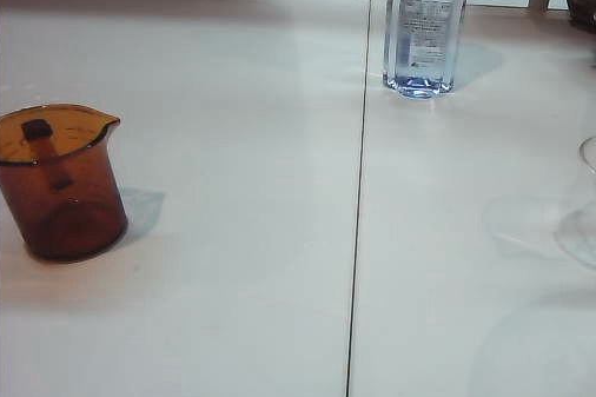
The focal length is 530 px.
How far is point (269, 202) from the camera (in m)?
0.326
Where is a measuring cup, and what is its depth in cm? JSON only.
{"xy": [52, 166], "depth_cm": 24.5}
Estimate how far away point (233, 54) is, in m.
0.498
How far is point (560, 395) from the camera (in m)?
0.231
